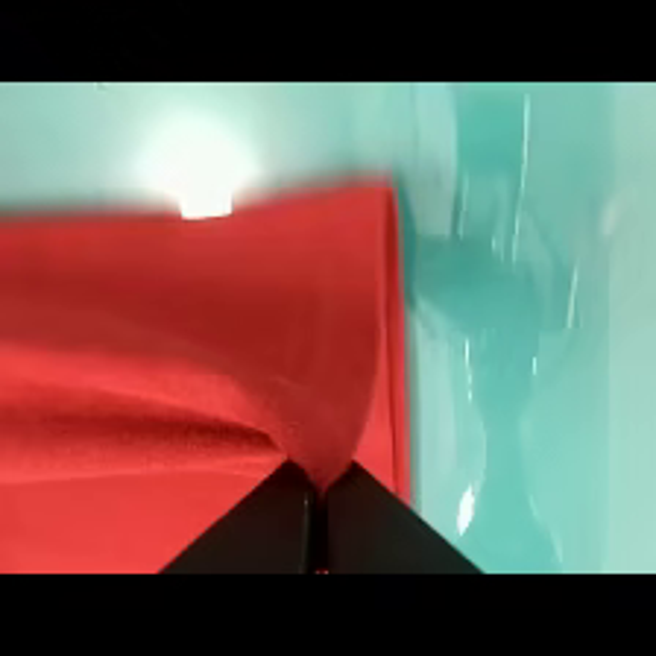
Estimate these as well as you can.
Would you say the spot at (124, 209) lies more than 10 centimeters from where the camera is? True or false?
true
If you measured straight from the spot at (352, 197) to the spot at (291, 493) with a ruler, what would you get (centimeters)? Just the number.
12.1
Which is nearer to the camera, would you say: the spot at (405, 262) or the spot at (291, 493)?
spot at (291, 493)
